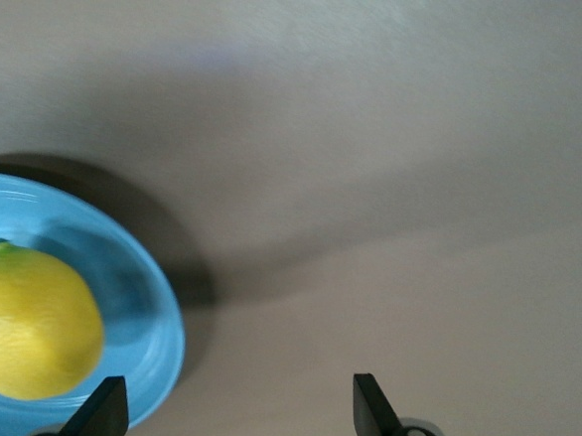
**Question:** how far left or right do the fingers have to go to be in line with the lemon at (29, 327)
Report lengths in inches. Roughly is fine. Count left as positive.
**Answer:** +4

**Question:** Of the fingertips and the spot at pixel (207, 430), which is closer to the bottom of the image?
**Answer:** the spot at pixel (207, 430)

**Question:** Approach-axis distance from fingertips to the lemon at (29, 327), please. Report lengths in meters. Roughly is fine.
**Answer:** 0.03

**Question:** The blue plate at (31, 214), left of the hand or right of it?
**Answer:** left

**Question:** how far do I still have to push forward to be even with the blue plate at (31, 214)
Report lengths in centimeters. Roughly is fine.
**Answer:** 6

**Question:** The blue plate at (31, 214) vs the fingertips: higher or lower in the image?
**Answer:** higher

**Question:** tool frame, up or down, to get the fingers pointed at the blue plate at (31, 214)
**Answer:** up

